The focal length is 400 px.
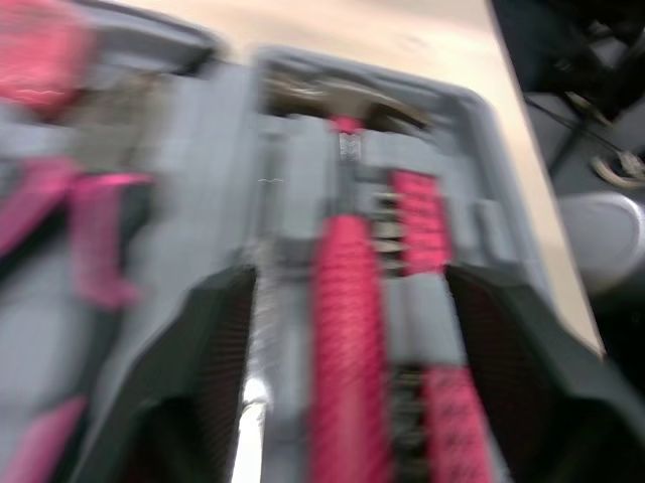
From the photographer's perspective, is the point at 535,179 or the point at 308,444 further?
the point at 535,179

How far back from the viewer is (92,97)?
0.485ft

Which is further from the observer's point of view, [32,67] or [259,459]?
[32,67]

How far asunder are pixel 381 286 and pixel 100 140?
10.9 centimetres

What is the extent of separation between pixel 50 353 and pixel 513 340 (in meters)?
0.109

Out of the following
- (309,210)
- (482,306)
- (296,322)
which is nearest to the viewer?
(482,306)

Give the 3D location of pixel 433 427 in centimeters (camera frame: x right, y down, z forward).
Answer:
(3.1, 4.9, 10.6)

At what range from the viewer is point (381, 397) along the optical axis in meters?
0.108

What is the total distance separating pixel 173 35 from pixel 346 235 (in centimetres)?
11.9

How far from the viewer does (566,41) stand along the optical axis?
31.96 inches

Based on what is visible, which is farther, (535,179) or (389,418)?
(535,179)

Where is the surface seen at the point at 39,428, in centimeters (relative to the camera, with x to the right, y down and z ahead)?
(-6.6, 4.4, 9.3)

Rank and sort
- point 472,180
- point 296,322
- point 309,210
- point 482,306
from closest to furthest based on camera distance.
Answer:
point 482,306, point 296,322, point 309,210, point 472,180

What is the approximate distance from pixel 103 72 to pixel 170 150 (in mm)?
53

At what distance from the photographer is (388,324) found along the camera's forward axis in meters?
0.122

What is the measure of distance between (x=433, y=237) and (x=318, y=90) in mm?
85

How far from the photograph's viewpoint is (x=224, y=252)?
0.122 meters

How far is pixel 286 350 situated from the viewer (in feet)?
0.370

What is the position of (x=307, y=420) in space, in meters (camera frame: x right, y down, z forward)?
(-0.003, 0.047, 0.105)

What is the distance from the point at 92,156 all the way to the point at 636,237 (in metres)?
0.315

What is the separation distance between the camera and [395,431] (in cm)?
10.6

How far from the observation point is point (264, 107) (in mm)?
164

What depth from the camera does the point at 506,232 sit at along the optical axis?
0.504ft
